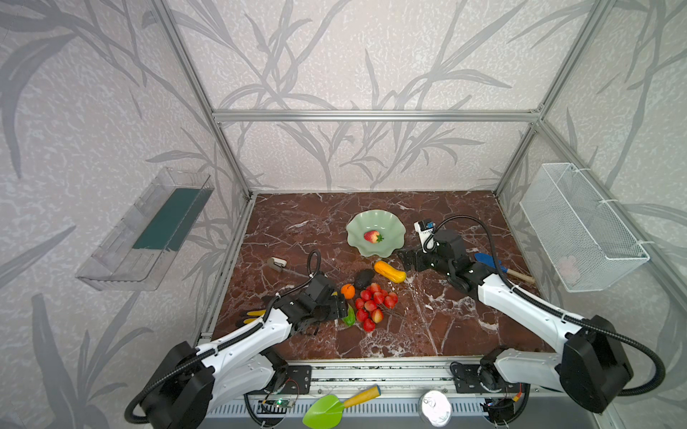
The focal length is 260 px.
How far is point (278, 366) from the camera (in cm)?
64.1
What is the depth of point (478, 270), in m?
0.61
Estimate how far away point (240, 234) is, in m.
1.11
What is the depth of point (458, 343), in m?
0.82
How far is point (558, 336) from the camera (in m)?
0.44
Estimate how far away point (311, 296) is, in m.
0.66
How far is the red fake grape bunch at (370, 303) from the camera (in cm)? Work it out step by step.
Edge pixels: (359, 293), (382, 313)
Actual size ≈ 9.7 cm
Size in pixels = √((382 - 359)² + (313 - 293)²) = 30 px
Depth = focal length × actual size / size in pixels = 260 × 9.7 / 30 = 84.1 cm
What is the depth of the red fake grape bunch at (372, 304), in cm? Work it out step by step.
Edge pixels: (358, 320), (386, 289)
Actual size ≈ 13.3 cm
Size in pixels = √((386 - 358)² + (320 - 289)²) = 42 px
Depth = focal length × actual size / size in pixels = 260 × 13.3 / 42 = 82.3 cm
